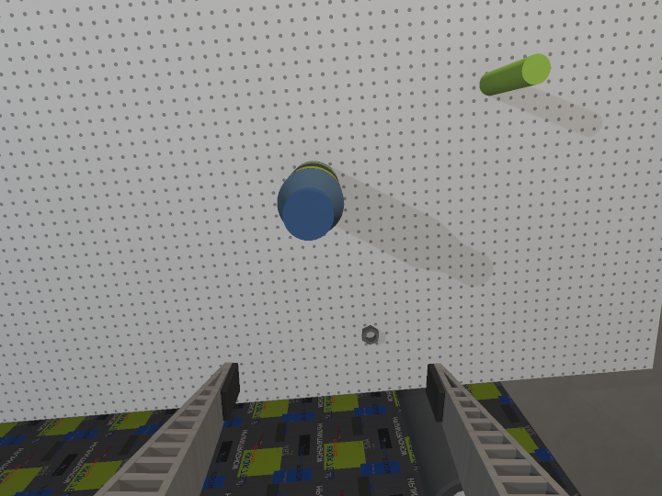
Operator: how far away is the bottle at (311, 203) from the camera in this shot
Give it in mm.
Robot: Close to 235 mm.
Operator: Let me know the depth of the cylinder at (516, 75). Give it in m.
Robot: Depth: 0.288 m.
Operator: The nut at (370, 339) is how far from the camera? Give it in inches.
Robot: Roughly 16.4 in from the viewpoint.
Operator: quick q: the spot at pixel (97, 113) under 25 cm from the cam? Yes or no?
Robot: no
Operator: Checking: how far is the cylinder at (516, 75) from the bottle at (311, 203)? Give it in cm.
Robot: Somewhere around 18.1 cm.
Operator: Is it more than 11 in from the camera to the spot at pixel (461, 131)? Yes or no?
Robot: yes
